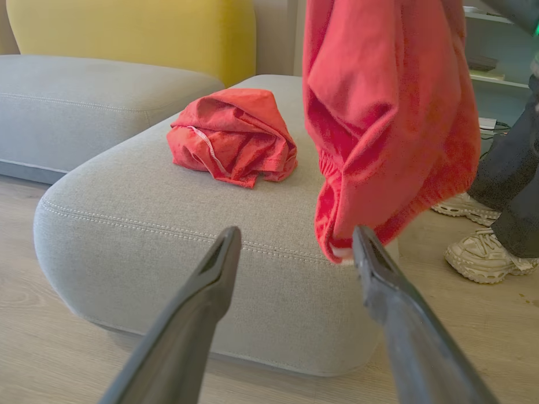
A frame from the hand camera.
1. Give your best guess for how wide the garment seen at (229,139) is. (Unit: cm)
17.3 cm.
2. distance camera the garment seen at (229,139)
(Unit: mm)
396 mm.
